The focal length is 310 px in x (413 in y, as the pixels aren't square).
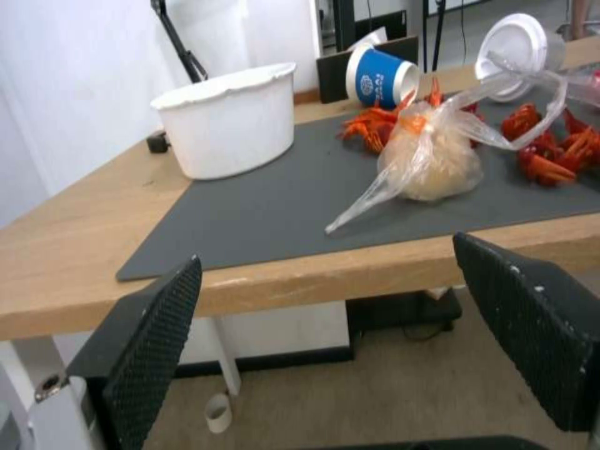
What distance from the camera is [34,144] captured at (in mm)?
932

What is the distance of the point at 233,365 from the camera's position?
3.775 feet

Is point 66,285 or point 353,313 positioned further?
point 353,313

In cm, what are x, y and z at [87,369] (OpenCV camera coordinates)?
(-4.9, 2.4, 6.9)

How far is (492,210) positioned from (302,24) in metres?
0.624

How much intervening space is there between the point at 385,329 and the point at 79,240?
1089mm

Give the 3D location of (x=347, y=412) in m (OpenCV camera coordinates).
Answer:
(0.161, 0.452, 1.006)

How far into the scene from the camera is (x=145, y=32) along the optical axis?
31.30 inches

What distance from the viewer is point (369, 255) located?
0.238 metres

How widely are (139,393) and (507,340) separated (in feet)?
0.339

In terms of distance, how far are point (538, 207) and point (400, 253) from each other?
0.376 ft

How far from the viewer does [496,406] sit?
37.05 inches

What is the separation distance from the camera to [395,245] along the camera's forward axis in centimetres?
24.0

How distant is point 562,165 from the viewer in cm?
24.6

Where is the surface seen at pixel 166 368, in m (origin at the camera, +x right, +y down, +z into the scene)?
(-0.040, 0.031, 0.092)

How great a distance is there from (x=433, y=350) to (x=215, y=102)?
105.1cm

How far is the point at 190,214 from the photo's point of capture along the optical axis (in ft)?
1.210

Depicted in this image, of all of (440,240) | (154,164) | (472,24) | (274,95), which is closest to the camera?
(440,240)

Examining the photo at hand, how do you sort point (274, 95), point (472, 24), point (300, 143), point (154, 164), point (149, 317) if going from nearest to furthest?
point (149, 317), point (274, 95), point (300, 143), point (154, 164), point (472, 24)

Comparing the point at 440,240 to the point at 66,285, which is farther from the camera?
the point at 66,285

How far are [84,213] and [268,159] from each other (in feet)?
0.938

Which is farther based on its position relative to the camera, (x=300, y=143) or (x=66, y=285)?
(x=300, y=143)

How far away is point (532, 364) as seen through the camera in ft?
0.257
